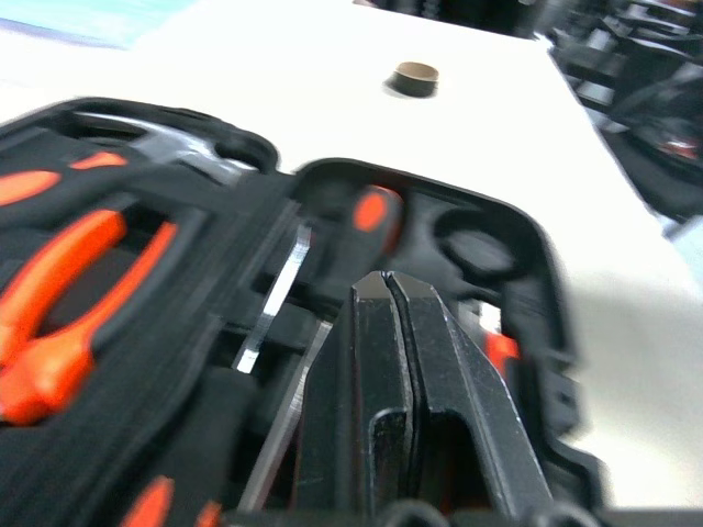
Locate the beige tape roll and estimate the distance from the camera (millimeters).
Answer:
(412, 78), 394 millimeters

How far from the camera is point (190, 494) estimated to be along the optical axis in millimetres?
112

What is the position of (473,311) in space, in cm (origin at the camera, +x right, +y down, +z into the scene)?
(5.3, 2.0, 18.7)

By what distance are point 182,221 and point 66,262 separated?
0.151ft

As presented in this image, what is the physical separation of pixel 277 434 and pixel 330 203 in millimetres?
125

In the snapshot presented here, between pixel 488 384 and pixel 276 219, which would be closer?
pixel 488 384

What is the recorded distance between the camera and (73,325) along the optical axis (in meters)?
0.14

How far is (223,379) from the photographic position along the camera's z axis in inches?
5.44

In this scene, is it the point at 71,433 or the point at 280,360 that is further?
the point at 280,360

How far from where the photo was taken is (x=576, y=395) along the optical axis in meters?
0.15

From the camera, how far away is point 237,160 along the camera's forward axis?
0.24 m

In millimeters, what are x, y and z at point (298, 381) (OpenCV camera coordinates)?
(-18, 39, 146)

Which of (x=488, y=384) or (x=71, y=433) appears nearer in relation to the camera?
(x=488, y=384)

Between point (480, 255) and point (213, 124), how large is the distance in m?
0.16

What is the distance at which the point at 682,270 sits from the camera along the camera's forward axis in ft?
0.86

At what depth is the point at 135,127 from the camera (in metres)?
0.23

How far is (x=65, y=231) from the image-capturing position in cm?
16.4

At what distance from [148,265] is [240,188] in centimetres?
6.4
